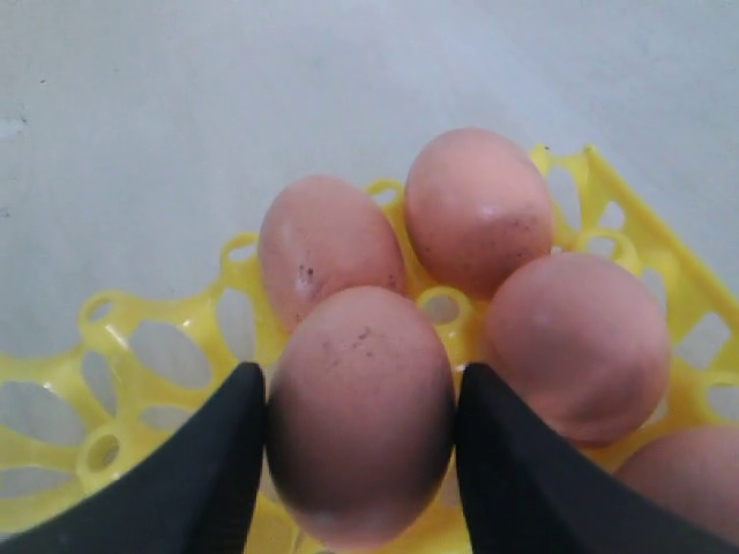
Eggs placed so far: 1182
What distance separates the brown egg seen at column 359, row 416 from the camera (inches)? 3.8 inches
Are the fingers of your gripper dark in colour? Yes, they are dark.
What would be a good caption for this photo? A gripper reaches around a brown egg, with more eggs in a yellow plastic tray.
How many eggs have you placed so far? 1182 eggs
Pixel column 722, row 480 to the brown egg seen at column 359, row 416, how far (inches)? 2.5 inches
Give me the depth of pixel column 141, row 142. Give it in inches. 12.1 inches
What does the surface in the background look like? It is a plain, pale grey surface with a few small marks.
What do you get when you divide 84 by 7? 12
